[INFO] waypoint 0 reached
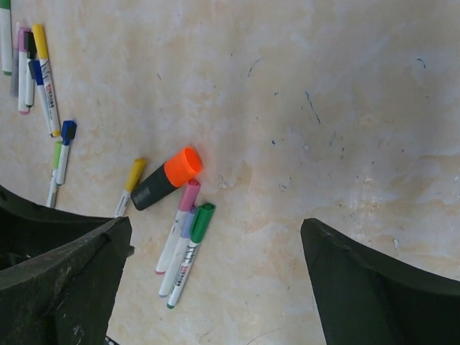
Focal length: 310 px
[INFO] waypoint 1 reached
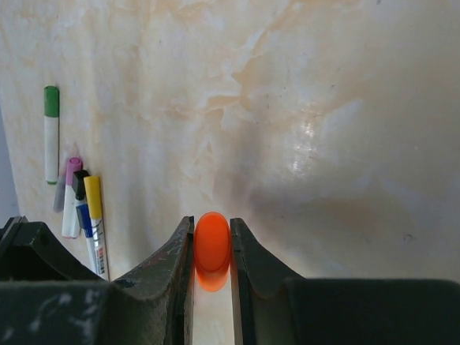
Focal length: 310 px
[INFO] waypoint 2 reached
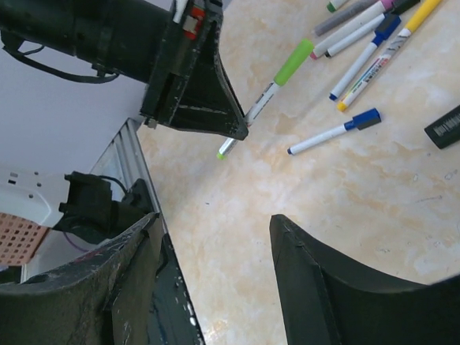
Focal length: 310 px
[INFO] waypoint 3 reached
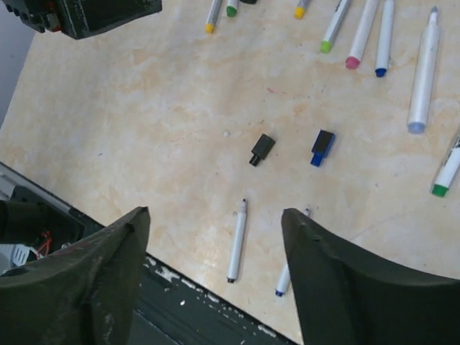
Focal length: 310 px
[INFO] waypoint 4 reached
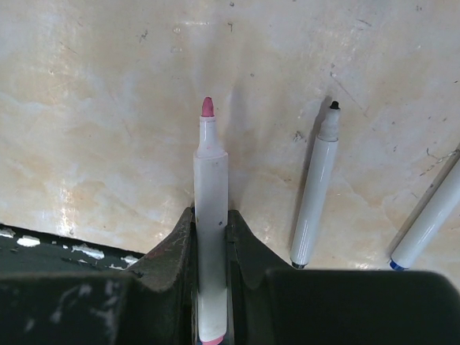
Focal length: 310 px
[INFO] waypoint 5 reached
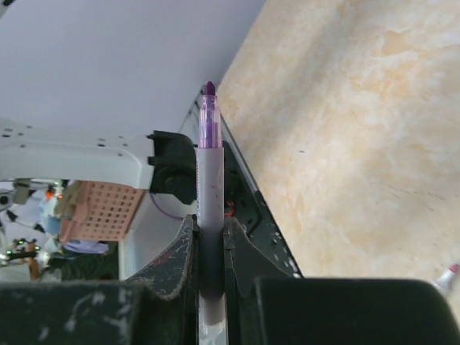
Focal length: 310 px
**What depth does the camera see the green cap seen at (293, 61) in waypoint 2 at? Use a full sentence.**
From the lens, the green cap seen at (293, 61) in waypoint 2 is about 25.1 centimetres away.

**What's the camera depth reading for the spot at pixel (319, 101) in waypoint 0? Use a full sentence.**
The spot at pixel (319, 101) in waypoint 0 has a depth from the camera of 20.9 centimetres.

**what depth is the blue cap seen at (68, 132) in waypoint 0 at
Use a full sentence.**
From the lens, the blue cap seen at (68, 132) in waypoint 0 is about 38.6 centimetres away.

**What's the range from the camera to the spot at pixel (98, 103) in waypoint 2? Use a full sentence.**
The distance from the camera to the spot at pixel (98, 103) in waypoint 2 is 68.6 centimetres.

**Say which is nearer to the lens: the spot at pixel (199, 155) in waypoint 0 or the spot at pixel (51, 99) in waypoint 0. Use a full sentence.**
In the depth comparison of the spot at pixel (199, 155) in waypoint 0 and the spot at pixel (51, 99) in waypoint 0, the closer one is the spot at pixel (199, 155) in waypoint 0.

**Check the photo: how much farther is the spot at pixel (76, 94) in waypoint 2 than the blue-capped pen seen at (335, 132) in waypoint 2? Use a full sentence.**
Taking the blue-capped pen seen at (335, 132) in waypoint 2 as the reference, the spot at pixel (76, 94) in waypoint 2 is farther away by 32.2 centimetres.

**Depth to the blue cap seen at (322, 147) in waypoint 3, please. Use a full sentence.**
Looking through the camera, the blue cap seen at (322, 147) in waypoint 3 is about 28.5 centimetres away.

